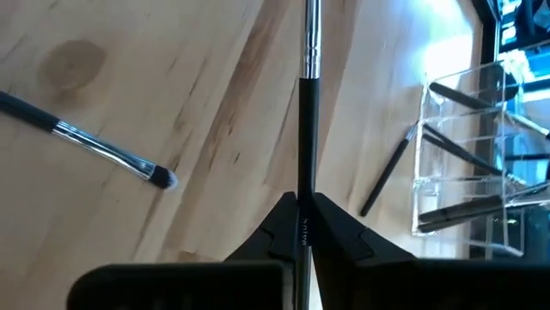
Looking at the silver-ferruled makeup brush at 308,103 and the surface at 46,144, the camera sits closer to the silver-ferruled makeup brush at 308,103.
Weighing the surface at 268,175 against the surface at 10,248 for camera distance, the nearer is the surface at 10,248.
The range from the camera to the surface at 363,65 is twenty-six centimetres.
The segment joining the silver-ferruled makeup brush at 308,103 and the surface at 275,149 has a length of ten centimetres.
